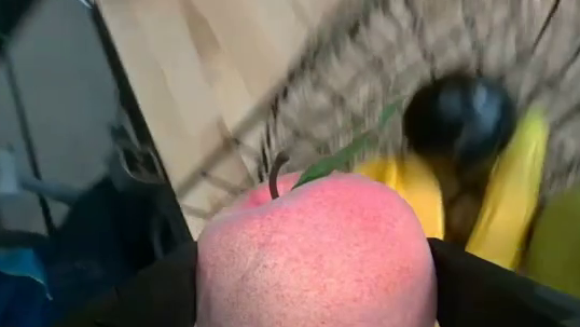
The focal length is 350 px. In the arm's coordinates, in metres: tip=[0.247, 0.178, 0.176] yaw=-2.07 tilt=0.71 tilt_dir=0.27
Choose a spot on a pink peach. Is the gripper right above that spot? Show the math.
Pink peach: pixel (315, 283)
Going straight down, the gripper lands at: (316, 253)
Error right in the picture ≈ 0.012 m
Error up in the picture ≈ -0.006 m
Picture right, in the arm's axes = (cos(yaw), sin(yaw)) = (cos(-2.07), sin(-2.07)) = (-0.479, -0.878)
Picture up, in the arm's axes = (-sin(yaw), cos(yaw)) = (0.878, -0.479)
Move = error right × picture right + error up × picture up = 0.012 × (-0.479, -0.878) + (-0.006) × (0.878, -0.479) = (-0.011, -0.008) m
Target = tip + move = (0.247, 0.178) + (-0.011, -0.008) = (0.236, 0.170) m
Distance to move = √((-0.011)² + (-0.008)²) = 0.014 m
Lined up (within 0.02 m)? 0.014 < 0.02, so yes
